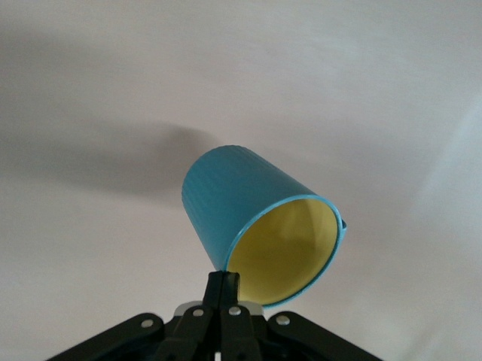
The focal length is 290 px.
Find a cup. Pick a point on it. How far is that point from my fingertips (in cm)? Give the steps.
Where the fingertips would meet: pixel (223, 287), depth ≈ 16.4 cm
Cup: pixel (263, 227), depth ≈ 23.1 cm
Forward = object depth - fingertip depth = 23.1 - 16.4 = 6.7 cm
Right of the fingertips ≈ 2.7 cm
Down from the fingertips ≈ -2.3 cm
Straight-line distance = √(forward² + right² + down²) = √(6.7² + 2.7² + (-2.3)²) = 7.6 cm
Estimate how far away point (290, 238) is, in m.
0.215
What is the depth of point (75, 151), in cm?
29.1
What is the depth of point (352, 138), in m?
0.348
